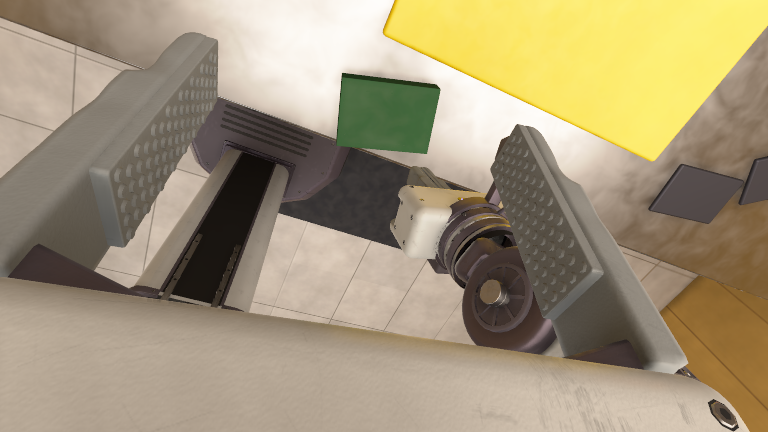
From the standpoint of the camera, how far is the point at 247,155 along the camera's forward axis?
1.222m

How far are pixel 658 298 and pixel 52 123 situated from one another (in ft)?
9.731

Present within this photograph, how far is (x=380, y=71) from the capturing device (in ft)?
1.850

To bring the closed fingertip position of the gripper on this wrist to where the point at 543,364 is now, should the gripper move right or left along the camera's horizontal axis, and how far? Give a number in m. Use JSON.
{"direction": "right", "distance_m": 0.027}

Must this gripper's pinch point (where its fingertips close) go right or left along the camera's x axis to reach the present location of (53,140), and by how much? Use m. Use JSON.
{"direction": "left", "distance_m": 0.057}

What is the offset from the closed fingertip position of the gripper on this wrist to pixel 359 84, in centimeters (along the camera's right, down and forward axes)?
(-2.9, -14.4, 40.2)

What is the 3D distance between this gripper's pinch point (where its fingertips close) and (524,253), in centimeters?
7.1

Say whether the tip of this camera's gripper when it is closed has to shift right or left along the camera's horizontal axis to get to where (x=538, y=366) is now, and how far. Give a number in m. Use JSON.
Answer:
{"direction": "right", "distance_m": 0.026}

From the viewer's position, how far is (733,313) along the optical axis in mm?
1971

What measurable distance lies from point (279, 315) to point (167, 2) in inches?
67.24

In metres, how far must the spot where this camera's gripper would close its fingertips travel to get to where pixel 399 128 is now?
0.452

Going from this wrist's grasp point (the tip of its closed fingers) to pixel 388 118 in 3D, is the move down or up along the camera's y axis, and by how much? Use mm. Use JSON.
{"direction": "up", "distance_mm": 105}

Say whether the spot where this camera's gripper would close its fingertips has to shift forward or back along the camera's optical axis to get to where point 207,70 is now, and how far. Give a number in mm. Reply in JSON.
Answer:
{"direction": "back", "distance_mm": 25}

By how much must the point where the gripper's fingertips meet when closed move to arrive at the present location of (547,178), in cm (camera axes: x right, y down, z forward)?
(5.5, 2.6, -2.0)

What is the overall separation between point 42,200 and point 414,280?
1.941m

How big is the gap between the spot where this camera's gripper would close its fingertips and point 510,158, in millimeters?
54

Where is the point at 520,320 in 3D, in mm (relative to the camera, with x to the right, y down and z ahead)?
(77, 59, 222)

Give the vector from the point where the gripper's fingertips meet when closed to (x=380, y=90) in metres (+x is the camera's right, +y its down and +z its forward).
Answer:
(0.000, -0.138, 0.409)

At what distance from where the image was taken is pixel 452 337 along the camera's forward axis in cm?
222.9

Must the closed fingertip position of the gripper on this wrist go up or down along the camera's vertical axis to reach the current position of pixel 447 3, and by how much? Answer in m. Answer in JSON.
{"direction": "up", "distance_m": 0.240}
